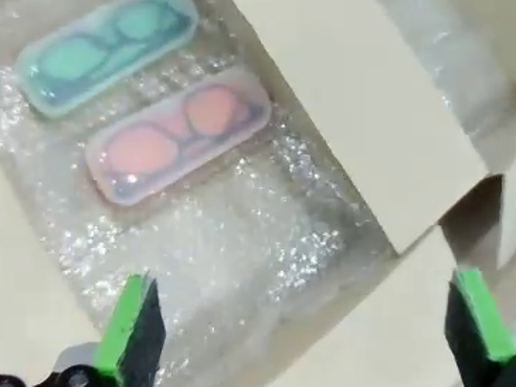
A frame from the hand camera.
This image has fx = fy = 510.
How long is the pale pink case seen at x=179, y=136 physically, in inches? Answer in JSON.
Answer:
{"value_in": 6.5}
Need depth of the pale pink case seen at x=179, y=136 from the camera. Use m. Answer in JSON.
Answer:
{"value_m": 0.423}
